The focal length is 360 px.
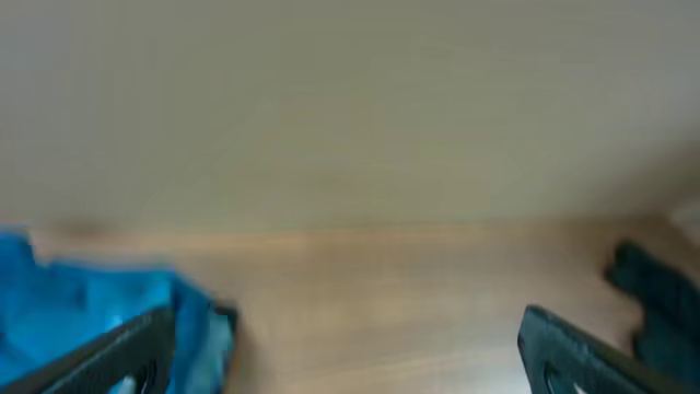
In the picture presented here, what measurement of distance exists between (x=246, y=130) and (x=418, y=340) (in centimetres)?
37.9

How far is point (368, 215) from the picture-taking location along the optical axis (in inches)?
25.37

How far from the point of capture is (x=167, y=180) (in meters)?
0.490

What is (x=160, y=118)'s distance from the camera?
0.415 metres

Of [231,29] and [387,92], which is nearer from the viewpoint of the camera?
[231,29]

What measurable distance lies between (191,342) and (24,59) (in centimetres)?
32.0

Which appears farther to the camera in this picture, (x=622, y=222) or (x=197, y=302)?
(x=622, y=222)

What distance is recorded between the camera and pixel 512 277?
0.630 m

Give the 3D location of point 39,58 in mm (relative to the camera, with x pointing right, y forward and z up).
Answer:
(-302, 341, 135)

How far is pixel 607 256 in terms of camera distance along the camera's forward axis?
0.720m

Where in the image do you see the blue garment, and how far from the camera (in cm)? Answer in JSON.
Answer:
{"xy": [76, 306], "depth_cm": 35.3}

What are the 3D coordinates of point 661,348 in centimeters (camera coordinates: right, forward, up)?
(49.5, 56.1, -24.1)

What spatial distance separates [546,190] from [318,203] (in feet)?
1.474

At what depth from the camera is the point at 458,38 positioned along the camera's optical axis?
0.408 m

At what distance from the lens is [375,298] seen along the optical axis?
547mm

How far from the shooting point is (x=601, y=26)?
432mm

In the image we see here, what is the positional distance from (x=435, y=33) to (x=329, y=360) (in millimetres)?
427
